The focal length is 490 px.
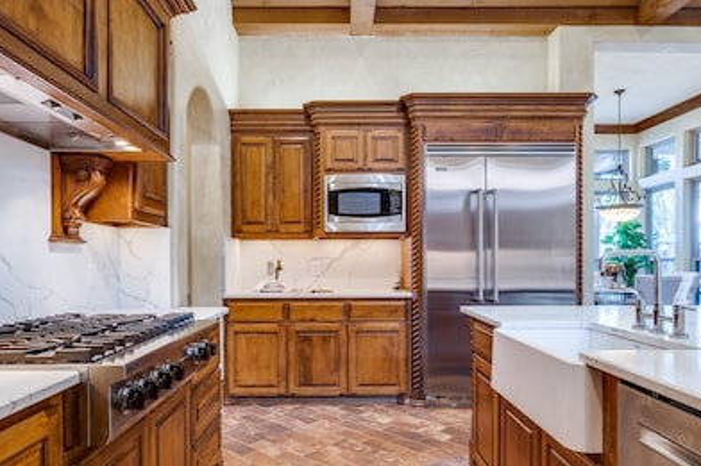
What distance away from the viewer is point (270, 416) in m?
3.67

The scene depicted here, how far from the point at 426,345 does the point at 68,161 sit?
2.92m

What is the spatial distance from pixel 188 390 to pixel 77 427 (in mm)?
863

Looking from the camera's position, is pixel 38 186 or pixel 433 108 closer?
pixel 38 186

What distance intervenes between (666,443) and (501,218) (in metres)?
3.05

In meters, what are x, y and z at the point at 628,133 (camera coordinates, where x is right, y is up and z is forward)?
(4.50, 1.59, 8.23)

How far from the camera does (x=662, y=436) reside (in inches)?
45.7

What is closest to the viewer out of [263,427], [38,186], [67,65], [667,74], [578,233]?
[67,65]

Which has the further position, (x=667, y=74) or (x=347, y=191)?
(x=667, y=74)

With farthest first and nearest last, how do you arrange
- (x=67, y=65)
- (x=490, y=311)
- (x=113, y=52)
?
(x=490, y=311)
(x=113, y=52)
(x=67, y=65)

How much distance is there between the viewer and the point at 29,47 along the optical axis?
4.23 feet

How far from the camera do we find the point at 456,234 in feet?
13.5

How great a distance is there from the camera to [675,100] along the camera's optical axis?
7147mm

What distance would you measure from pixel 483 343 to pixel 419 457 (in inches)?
36.4

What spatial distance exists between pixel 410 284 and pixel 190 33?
2.55 metres

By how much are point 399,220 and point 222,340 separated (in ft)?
6.01

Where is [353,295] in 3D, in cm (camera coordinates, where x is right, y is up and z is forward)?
(2, -53, 410)

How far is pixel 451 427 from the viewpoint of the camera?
136 inches

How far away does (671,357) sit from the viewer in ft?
4.39

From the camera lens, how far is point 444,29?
4.82 metres

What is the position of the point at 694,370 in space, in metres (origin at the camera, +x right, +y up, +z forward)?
(0.83, -0.33, 1.18)

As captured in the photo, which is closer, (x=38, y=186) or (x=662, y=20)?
(x=38, y=186)

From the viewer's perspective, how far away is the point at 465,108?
4.19 m
